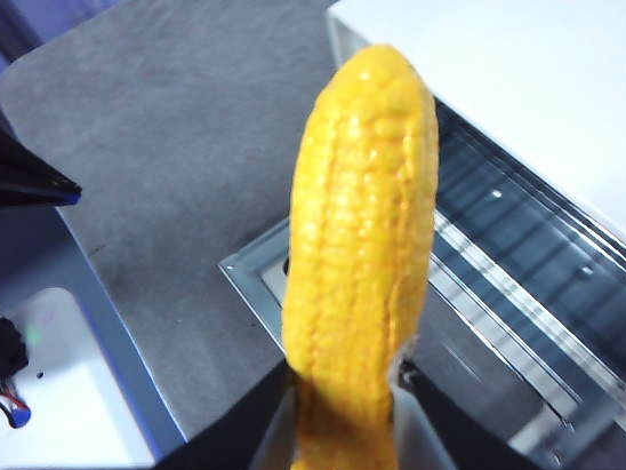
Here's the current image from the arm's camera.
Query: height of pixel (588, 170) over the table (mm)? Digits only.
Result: 198
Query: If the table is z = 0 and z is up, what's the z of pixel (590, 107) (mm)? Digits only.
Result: 198
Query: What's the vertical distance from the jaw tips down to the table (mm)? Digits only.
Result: 287
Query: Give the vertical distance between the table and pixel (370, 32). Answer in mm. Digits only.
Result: 197
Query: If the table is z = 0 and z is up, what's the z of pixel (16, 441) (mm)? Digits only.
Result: 0
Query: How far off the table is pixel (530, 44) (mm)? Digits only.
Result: 199
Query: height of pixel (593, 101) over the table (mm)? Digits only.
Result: 199
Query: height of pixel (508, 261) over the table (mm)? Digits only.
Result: 0
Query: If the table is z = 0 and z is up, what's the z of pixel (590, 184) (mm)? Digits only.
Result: 196
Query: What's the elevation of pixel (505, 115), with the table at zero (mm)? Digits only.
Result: 199
